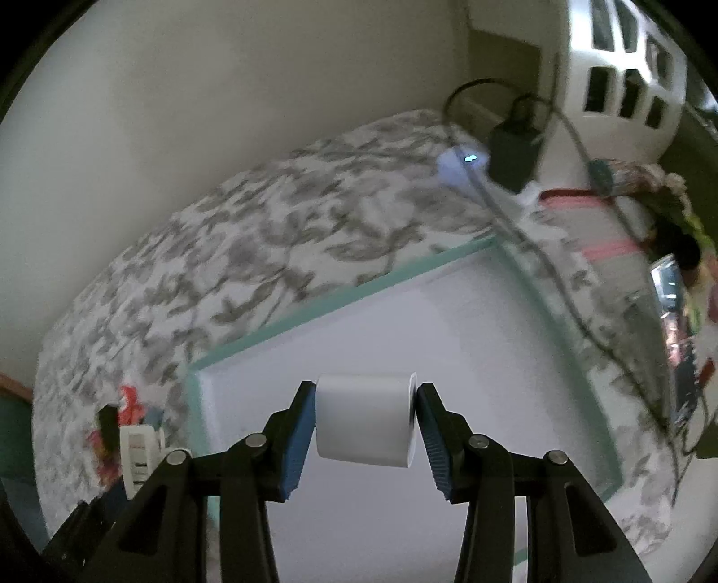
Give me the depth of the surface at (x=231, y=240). About 30.6 cm from the camera.
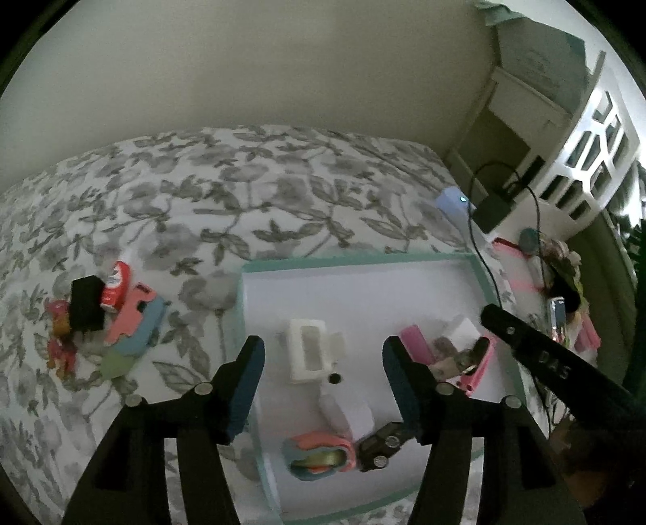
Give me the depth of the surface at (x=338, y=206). About 31.5 cm from the camera.
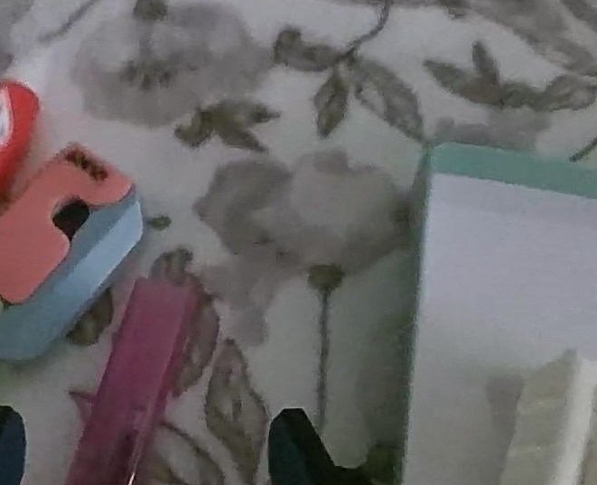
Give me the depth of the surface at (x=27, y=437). About 14.1 cm from the camera.
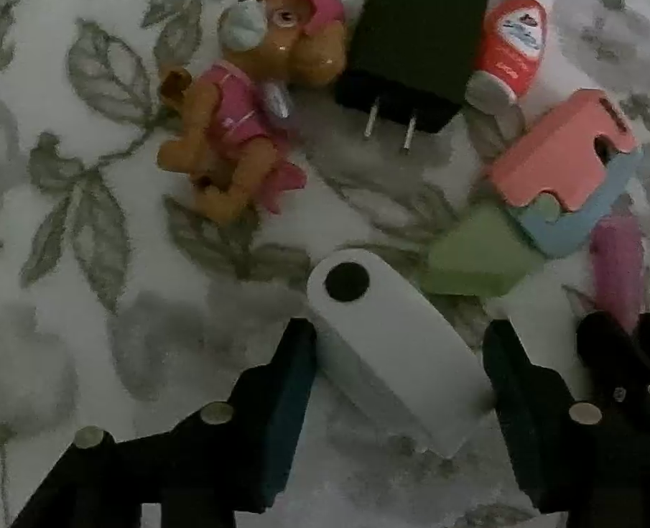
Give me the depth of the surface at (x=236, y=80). About 11.5 cm from the camera.
